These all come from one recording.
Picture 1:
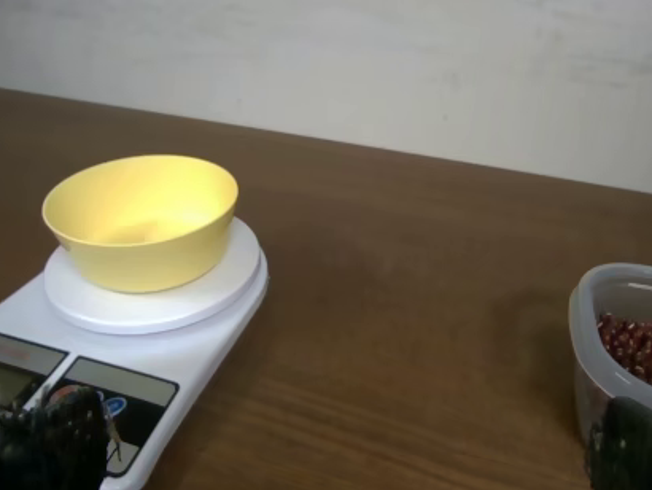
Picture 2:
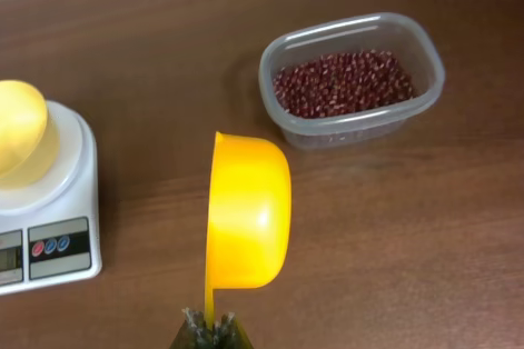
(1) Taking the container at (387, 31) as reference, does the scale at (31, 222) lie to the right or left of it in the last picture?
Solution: left
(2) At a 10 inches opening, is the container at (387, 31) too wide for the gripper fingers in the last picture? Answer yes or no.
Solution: No.
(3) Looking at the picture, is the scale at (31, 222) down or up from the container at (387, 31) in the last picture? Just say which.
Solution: down
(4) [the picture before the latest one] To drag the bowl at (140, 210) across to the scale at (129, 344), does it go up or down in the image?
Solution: down
